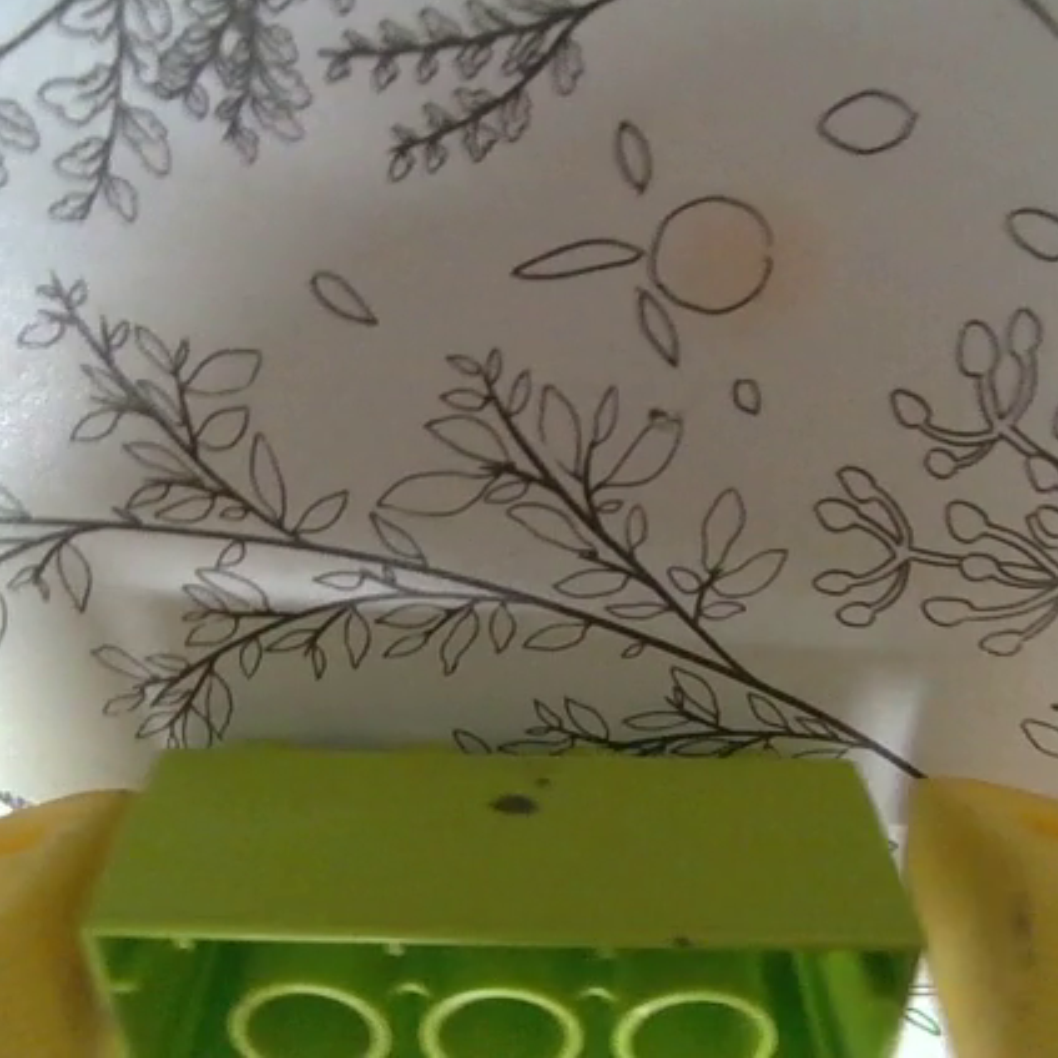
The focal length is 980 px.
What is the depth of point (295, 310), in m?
0.074
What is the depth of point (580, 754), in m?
0.094
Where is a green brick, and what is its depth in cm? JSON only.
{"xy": [300, 902], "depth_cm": 7.5}
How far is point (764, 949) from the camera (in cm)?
7.3
